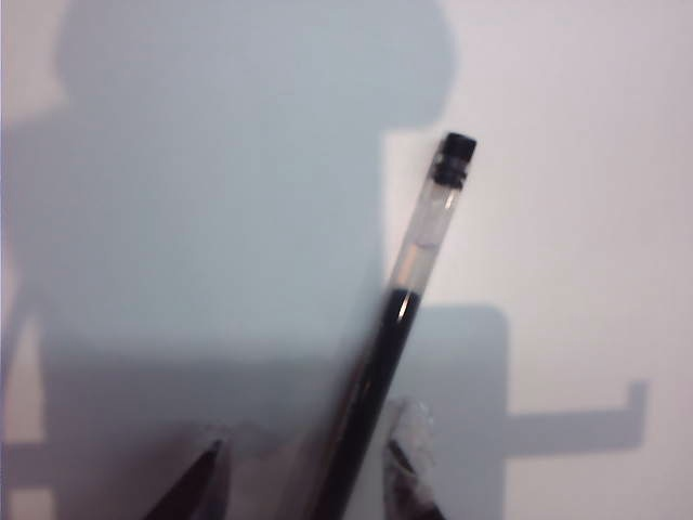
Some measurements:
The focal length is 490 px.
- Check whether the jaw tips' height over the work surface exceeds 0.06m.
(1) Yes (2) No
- (2)
